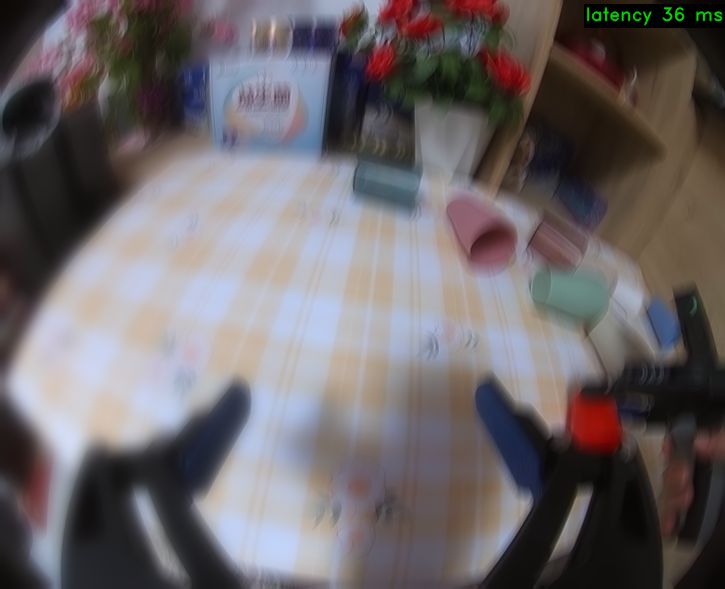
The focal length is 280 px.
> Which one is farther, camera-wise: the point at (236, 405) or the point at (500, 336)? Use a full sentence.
Comparing how far the point at (236, 405) and the point at (500, 336) are from the camera, the farther is the point at (500, 336).
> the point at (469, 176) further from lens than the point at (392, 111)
no
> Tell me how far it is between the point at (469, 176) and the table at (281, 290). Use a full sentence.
Measured in 3D, the distance from the point at (469, 176) to the table at (281, 290) is 17.6 inches.
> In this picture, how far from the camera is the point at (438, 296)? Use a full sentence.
The distance between the camera and the point at (438, 296) comes out to 11.7 inches.
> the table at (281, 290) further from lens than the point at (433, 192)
no
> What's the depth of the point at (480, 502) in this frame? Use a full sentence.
The range from the camera to the point at (480, 502) is 6.4 inches.
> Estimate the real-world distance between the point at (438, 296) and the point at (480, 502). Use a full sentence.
In the real scene, the point at (438, 296) and the point at (480, 502) are separated by 8.4 inches, point to point.
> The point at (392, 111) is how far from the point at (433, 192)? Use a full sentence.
The Euclidean distance from the point at (433, 192) to the point at (392, 111) measures 13.8 inches.
